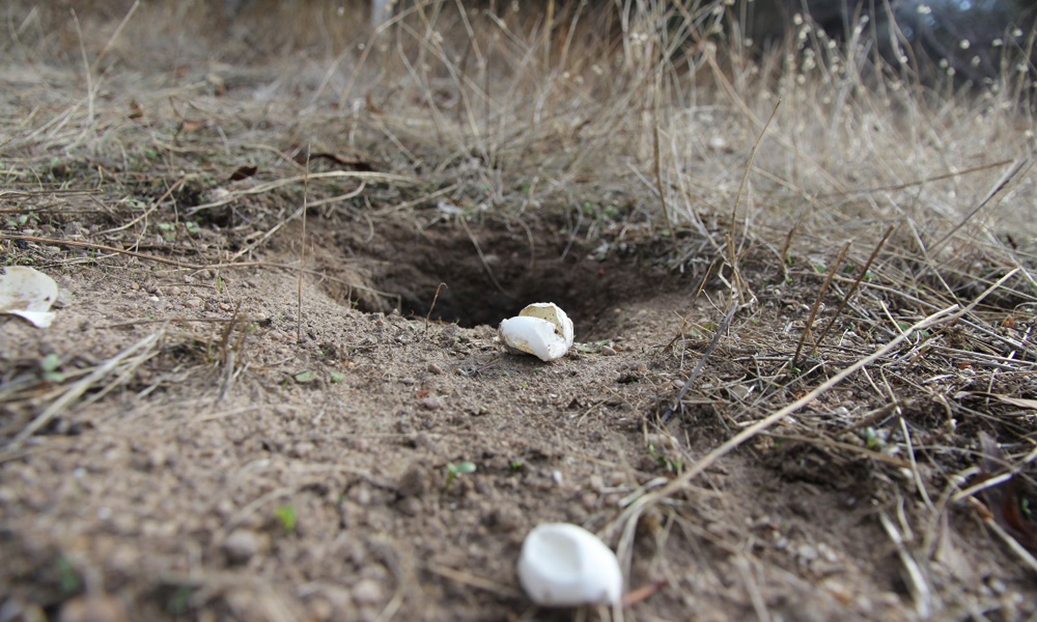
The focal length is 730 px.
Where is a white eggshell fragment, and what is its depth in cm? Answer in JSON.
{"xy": [568, 567], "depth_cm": 21.1}
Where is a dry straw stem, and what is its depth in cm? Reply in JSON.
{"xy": [752, 432], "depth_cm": 26.5}
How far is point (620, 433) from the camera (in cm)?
28.2
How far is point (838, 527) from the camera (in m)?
0.247
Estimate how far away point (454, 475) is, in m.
0.249
